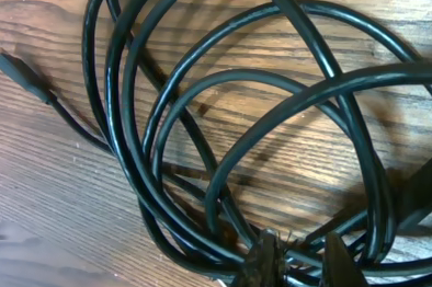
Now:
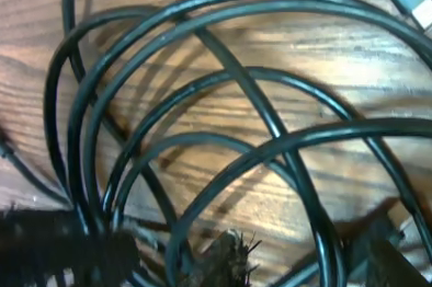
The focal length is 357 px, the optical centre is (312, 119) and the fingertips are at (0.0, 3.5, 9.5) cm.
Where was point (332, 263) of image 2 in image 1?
[383, 214]
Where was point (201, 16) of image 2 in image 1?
out of view
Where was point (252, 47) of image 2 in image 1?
out of view
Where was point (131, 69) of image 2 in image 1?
[167, 5]
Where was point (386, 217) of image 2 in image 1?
out of view
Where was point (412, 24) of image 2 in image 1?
out of view
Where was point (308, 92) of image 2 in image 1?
[360, 27]
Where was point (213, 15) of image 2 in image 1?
out of view
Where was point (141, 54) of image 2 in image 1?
out of view
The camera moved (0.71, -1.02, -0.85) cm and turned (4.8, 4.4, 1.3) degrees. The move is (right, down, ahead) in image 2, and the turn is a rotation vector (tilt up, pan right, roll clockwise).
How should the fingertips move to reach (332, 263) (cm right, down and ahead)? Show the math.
Match in image 1: (383, 214)
Lens distortion: small
With the camera's turn undone = (383, 214) rotated by (-4.8, -4.4, -1.3) degrees = (359, 244)
Disparity in x = 359 − 332 = 27 px
Pixels from centre = 359 − 312 = 47 px
Depth = (focal length × move right − pixels from centre × move ahead) / disparity = (357 × 0.71 − 47 × (-0.85)) / 27 = (253.47 − (-39.95)) / 27 = 293.42 / 27 = 10.9 cm
Right of the camera = (x − centre x) × depth / focal length = (332 − 312) × 10.9 / 357 = 0.6 cm
Down from the camera = (y − centre y) × depth / focal length = (263 − 119) × 10.9 / 357 = 4.4 cm
From the fingertips = (right, down, depth) − fingertips = (0.6, 4.4, 10.9) − (0.0, 3.5, 9.5) = (0.6, 0.9, 1.4) cm
Between the fingers? maybe
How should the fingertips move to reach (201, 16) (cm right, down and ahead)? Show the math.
Match in image 1: out of view, so can't triangulate
Estimated depth ≈ 11.8 cm
Right of the camera = (x − centre x) × depth / focal length = (201 − 312) × 11.8 / 357 = -3.7 cm
Down from the camera = (y − centre y) × depth / focal length = (16 − 119) × 11.8 / 357 = -3.4 cm
From the fingertips = (right, down, depth) − fingertips = (-3.7, -3.4, 11.8) − (0.0, 3.5, 9.5) = (-3.7, -6.9, 2.3) cm
Between the fingers? no
